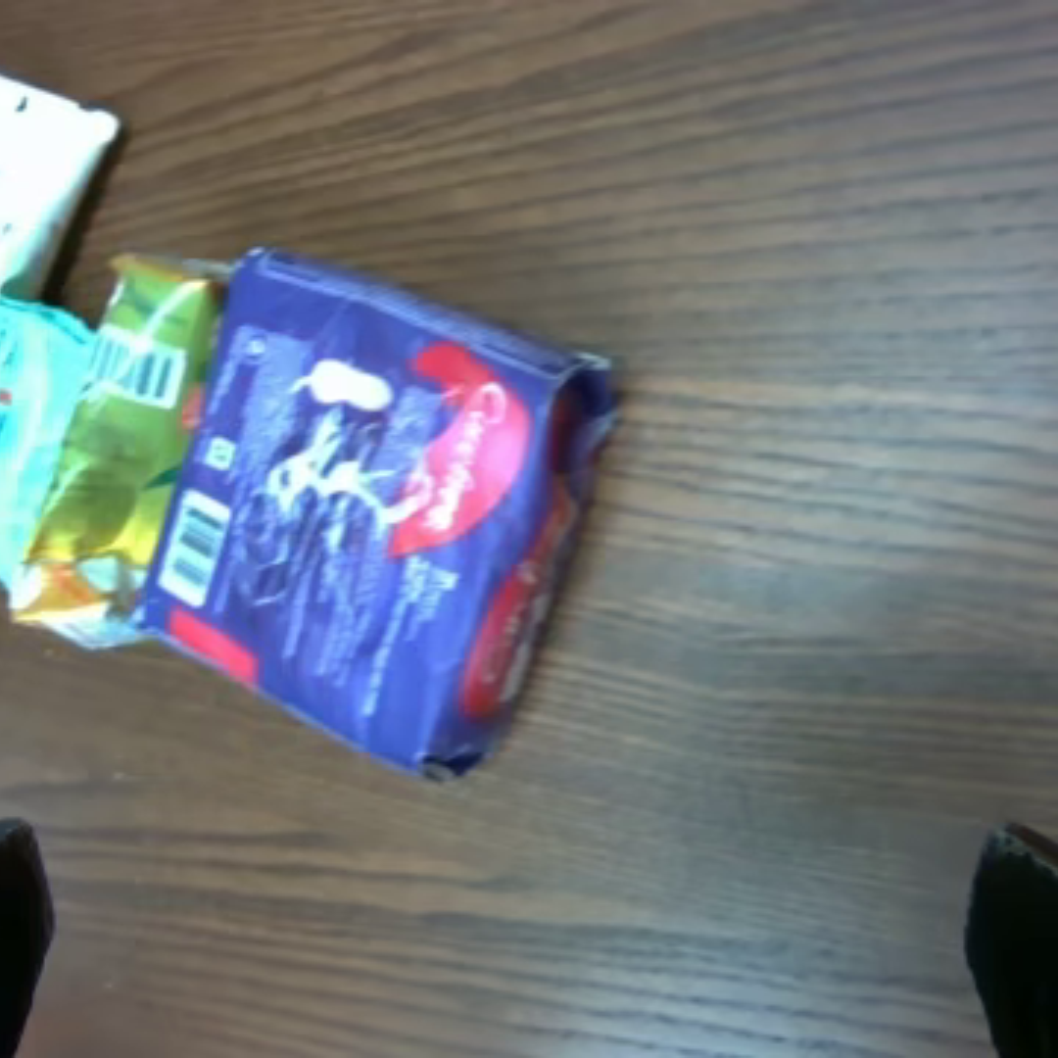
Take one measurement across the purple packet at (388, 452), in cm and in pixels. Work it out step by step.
Actual span: about 12.4 cm
Endpoints: (300, 714), (438, 308)
Span in pixels = sqrt((438 - 300)^2 + (714 - 308)^2) = 429 px
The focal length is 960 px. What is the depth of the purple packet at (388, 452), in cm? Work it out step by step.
Depth = focal length * actual span / span in pixels = 960 * 12.4 / 429 = 27.7 cm
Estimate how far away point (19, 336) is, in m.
0.353
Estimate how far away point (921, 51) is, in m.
0.270
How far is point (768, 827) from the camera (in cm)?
28.1
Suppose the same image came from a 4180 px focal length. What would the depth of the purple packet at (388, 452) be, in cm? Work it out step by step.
Depth = focal length * actual span / span in pixels = 4180 * 12.4 / 429 = 120.8 cm
